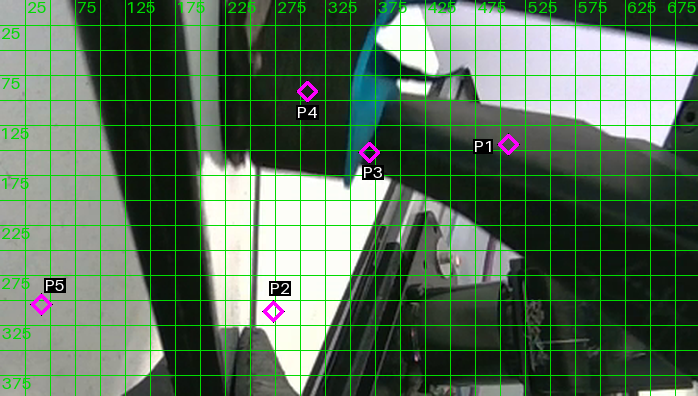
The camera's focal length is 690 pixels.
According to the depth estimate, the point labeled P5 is 191 mm from the camera.
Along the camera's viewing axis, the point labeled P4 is 84 mm out.
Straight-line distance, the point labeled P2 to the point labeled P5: 130 mm.
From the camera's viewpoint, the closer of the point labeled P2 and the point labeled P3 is the point labeled P3.
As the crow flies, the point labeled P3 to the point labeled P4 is 26 mm.
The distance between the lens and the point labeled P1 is 109 mm.
